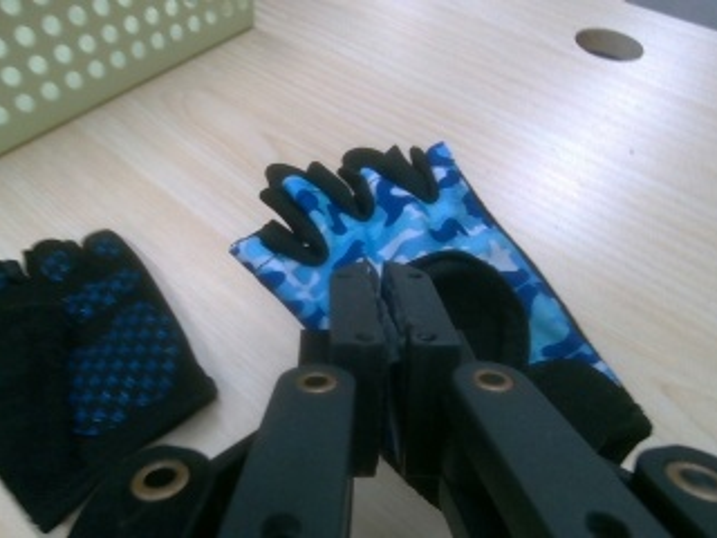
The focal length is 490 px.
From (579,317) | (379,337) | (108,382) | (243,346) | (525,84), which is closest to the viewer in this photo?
(379,337)

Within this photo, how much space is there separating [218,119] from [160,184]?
6.2 cm

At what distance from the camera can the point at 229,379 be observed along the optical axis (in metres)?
0.189

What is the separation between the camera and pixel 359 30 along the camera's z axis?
36.7 centimetres

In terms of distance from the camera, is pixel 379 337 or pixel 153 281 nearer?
pixel 379 337

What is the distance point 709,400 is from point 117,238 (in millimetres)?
259

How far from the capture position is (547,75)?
344mm

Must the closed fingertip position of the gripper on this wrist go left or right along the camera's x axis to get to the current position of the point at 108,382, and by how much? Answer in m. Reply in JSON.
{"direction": "left", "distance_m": 0.095}

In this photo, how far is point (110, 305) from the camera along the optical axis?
0.196 m

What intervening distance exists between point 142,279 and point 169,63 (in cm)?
18.0

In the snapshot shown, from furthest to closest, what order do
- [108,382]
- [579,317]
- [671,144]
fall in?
[671,144] → [579,317] → [108,382]

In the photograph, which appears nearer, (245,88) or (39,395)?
(39,395)

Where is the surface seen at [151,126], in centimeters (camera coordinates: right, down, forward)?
(-12.3, -8.4, 28.0)

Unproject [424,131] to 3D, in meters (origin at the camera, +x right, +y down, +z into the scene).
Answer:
(0.039, -0.083, 0.295)

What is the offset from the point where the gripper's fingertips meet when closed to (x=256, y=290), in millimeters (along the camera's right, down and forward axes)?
(-48, 3, 104)

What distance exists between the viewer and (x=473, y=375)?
2.86 inches

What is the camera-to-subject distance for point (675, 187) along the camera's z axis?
0.279 meters

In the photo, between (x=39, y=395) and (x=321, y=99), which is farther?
(x=321, y=99)

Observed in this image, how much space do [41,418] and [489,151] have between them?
0.837 feet

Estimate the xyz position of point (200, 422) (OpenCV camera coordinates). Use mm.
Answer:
(-59, 57, 178)

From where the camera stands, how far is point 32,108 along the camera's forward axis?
0.254 m

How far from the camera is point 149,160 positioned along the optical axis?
10.33 inches

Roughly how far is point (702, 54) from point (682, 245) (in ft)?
0.692

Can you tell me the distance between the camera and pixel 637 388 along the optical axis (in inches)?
7.94

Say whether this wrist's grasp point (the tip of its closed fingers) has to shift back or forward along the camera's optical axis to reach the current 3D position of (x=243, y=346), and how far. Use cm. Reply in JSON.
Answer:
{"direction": "forward", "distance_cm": 8.6}

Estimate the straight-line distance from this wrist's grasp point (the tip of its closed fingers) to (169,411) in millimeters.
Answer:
101

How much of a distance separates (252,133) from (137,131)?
6.7 cm
